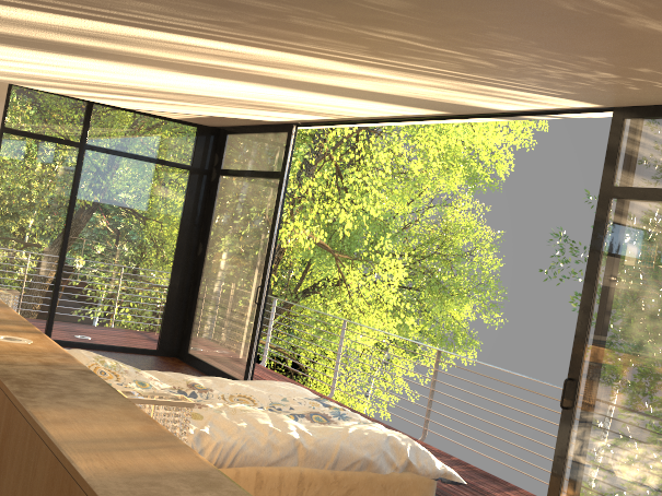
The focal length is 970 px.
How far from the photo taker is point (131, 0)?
2.46 meters

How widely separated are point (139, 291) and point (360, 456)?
6038mm

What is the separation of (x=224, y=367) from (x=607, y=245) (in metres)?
4.98

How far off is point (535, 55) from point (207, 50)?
1.16 m

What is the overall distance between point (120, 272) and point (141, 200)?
77 centimetres

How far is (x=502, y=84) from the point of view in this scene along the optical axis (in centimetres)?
419

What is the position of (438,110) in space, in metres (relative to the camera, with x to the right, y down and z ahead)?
(0.69, -0.88, 6.13)

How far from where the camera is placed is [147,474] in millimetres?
1925

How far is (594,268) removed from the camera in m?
5.10

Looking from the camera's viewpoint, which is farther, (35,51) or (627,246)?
(627,246)

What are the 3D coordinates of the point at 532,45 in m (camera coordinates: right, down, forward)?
(0.61, -0.62, 2.91)

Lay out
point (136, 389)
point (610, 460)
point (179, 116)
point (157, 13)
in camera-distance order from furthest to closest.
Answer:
point (179, 116)
point (610, 460)
point (136, 389)
point (157, 13)

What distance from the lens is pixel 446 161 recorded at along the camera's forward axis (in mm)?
19111

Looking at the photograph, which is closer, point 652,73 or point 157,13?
point 157,13

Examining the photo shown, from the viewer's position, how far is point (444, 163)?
1836 cm

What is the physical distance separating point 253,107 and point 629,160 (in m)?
2.74

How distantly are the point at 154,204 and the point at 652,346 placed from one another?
21.3 feet

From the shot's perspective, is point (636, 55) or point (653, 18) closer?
point (653, 18)

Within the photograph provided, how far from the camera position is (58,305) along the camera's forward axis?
9773mm

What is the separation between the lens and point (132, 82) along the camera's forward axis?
5.02m

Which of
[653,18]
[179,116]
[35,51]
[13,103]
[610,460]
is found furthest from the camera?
[13,103]

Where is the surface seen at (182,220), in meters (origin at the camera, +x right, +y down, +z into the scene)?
(-1.57, -0.30, 10.29)

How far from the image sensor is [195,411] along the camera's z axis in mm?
4474
